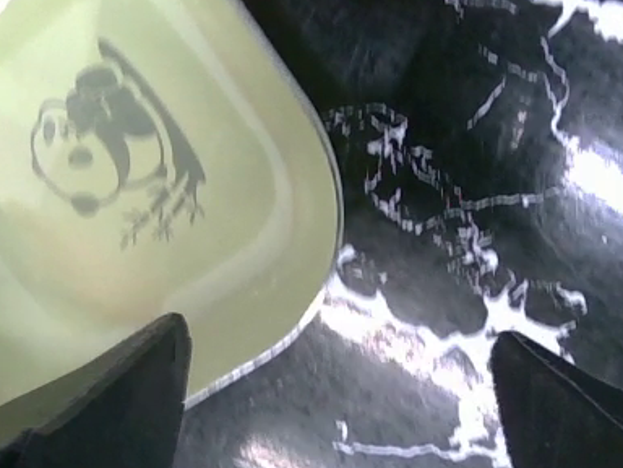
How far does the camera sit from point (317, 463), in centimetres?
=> Approx. 22.2 cm.
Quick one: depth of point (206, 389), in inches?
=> Approx. 7.1 in.
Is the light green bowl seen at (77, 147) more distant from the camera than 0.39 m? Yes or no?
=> No.
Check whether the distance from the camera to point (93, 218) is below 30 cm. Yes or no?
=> Yes.
